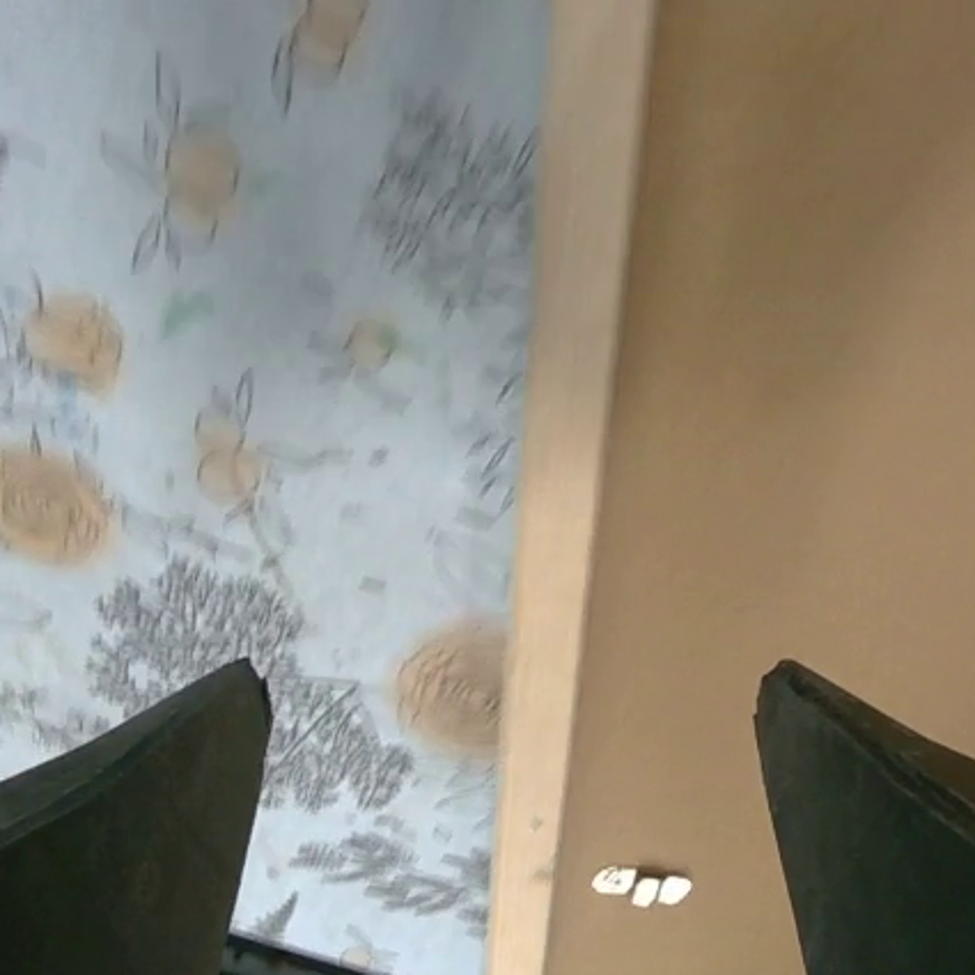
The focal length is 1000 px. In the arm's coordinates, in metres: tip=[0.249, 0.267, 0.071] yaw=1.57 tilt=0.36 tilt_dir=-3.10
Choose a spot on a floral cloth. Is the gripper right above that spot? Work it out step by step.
Floral cloth: at (28, 423)
Spot straight below the gripper: (517, 506)
Offset right in the image ~ -0.099 m
Offset up in the image ~ 0.017 m
Image right, in the arm's axes = (cos(yaw), sin(yaw)) = (cos(1.57), sin(1.57)) = (0.001, 1.000)
Image up, in the arm's axes = (-sin(yaw), cos(yaw)) = (-1.000, 0.001)
Move = offset right * image right + offset up * image up = -0.099 * (0.001, 1.000) + 0.017 * (-1.000, 0.001) = (-0.017, -0.099) m
Target = tip + move = (0.249, 0.267) + (-0.017, -0.099) = (0.232, 0.168) m
Distance to move = sqrt((-0.017)**2 + (-0.099)**2) = 0.100 m
Lined up (within 0.02 m)? 0.100 >= 0.02, so no
